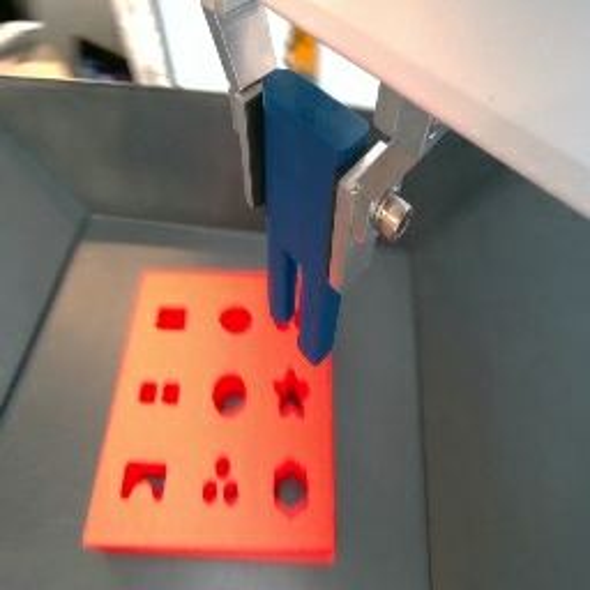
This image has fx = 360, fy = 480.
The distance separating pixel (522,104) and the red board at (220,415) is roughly 350 mm.
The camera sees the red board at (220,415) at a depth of 371 mm.
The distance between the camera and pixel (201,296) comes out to 432 mm.
